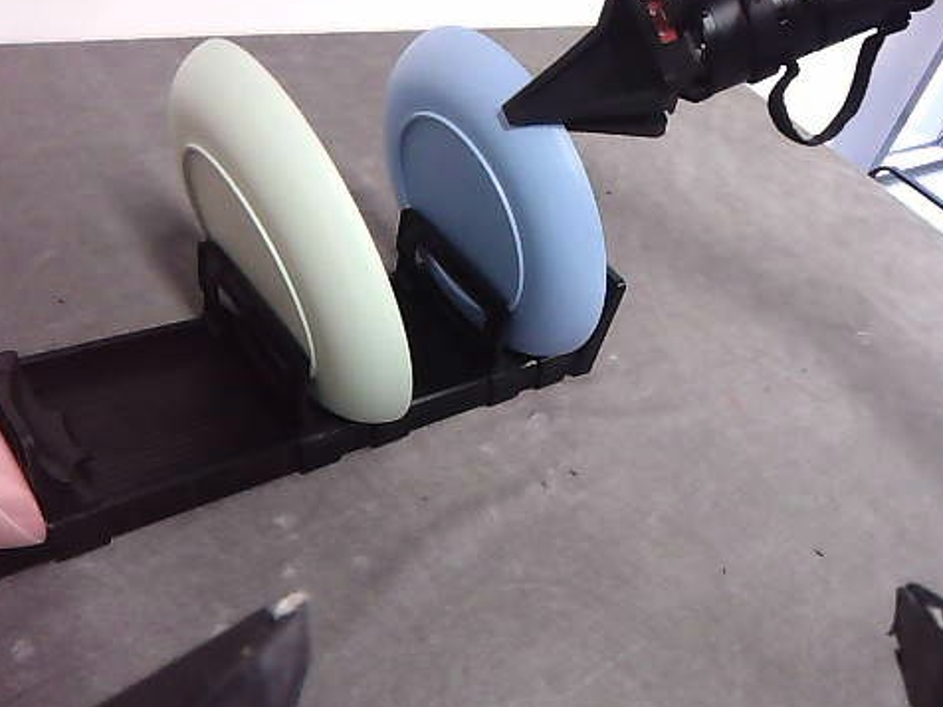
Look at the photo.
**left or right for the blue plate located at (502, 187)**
left

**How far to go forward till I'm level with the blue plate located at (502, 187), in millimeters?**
364

